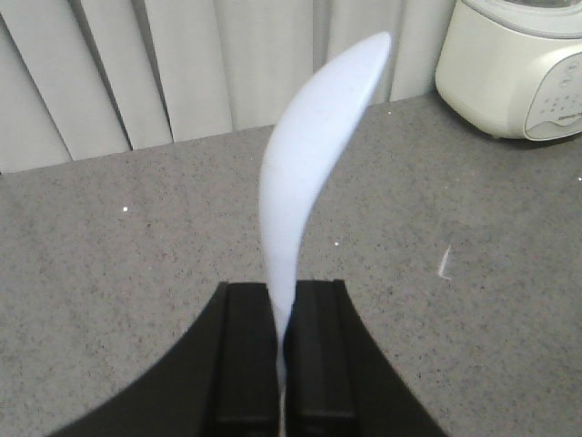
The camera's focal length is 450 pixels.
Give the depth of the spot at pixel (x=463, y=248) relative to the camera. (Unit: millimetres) It's about 519 mm away.
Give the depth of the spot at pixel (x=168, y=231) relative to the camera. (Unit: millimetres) It's about 546 mm away.
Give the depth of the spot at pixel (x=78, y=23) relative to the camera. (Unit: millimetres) It's about 534 mm away.
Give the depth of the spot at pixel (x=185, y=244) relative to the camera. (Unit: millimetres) It's about 531 mm away.
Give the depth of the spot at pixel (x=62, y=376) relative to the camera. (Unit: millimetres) It's about 420 mm away.
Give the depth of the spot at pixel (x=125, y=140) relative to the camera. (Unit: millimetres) It's about 652 mm away.
